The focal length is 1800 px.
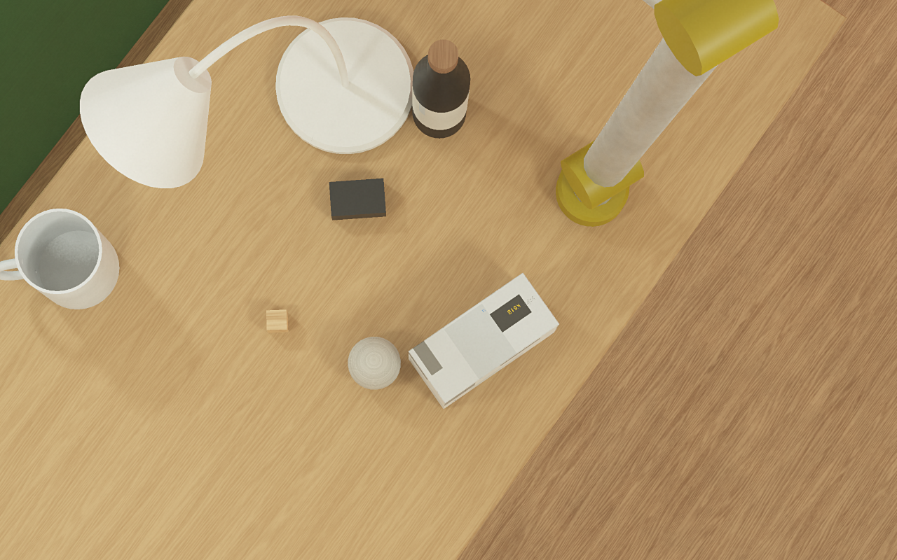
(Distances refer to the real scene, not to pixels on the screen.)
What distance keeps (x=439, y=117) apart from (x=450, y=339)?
0.773ft

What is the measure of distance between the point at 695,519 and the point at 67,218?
1251 millimetres

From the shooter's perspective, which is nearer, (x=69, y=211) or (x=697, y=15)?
(x=697, y=15)

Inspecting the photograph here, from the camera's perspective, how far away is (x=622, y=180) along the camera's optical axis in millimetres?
1852

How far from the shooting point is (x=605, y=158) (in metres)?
1.73

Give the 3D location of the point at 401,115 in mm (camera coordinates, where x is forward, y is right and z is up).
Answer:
(1981, -51, 181)

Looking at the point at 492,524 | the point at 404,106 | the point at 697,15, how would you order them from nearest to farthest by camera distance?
the point at 697,15 < the point at 404,106 < the point at 492,524

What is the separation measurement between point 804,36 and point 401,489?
67.9 cm

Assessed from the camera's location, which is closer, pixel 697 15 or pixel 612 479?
pixel 697 15

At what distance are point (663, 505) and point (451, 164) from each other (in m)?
0.97

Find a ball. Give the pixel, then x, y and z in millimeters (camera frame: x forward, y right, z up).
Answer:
(374, 362), at (1898, -78, -88)

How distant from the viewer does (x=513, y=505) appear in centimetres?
276.8

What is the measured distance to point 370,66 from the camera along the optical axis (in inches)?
78.28

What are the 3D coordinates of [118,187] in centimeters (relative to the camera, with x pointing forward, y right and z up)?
(197.9, -36.3, 10.1)

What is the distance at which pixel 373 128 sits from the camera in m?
1.98

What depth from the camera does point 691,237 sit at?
2.84 m

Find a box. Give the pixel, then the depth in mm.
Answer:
[483,340], 1887 mm

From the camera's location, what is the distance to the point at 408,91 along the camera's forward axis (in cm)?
198.5

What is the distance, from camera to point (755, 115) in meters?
2.01
